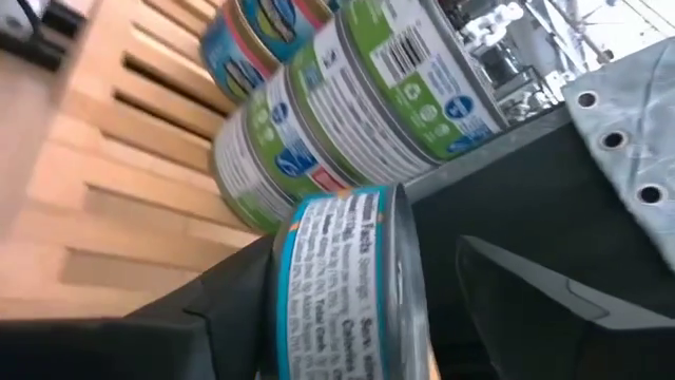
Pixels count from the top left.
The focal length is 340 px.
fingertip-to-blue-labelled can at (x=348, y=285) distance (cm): 3.0
